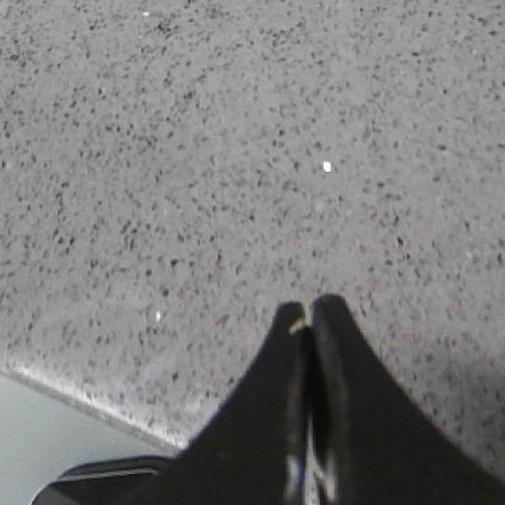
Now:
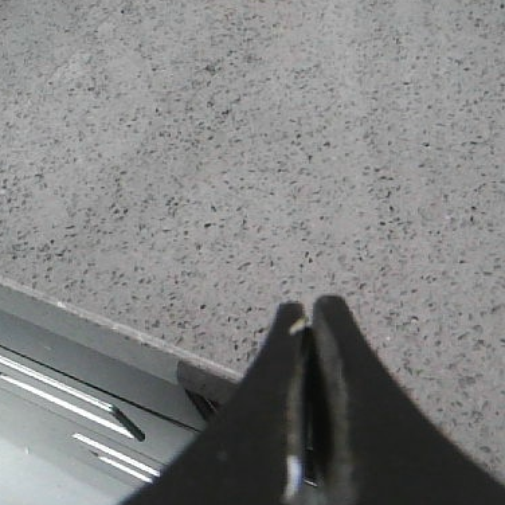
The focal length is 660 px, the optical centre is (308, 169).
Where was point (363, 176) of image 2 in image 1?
[363, 194]
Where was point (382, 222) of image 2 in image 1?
[388, 260]
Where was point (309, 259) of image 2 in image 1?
hidden
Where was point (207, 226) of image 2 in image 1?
[174, 264]
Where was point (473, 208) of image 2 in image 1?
[501, 243]
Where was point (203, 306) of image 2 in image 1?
[175, 379]
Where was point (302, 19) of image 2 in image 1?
out of view
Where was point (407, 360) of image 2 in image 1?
hidden
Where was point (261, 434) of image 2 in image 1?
on the gripper
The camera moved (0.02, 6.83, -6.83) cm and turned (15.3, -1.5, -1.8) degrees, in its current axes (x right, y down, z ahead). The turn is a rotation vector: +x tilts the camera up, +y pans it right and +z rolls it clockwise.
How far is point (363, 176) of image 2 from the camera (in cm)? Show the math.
Match in image 1: (363, 194)
Lens distortion: small
With the camera's turn undone = (363, 194) rotated by (-15.3, 1.5, 1.8) degrees = (380, 379)
Parallax in y = 379 - 176 = 203 px
Pixels from centre = 379 - 169 = 210 px
Depth = (focal length × move down - pixels from centre × move ahead) / parallax = (660 × 6.83 - 210 × (-6.83)) / 203 = (4507.8 - (-1434.3)) / 203 = 5942.1 / 203 = 29.3 cm
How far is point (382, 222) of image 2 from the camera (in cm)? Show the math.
Match in image 1: (388, 260)
Lens distortion: small
With the camera's turn undone = (388, 260) rotated by (-15.3, 1.5, 1.8) degrees = (407, 455)
Parallax in y = 455 - 222 = 233 px
Pixels from centre = 455 - 169 = 286 px
Depth = (focal length × move down - pixels from centre × move ahead) / parallax = (660 × 6.83 - 286 × (-6.83)) / 233 = (4507.8 - (-1953.38)) / 233 = 6461.18 / 233 = 27.7 cm
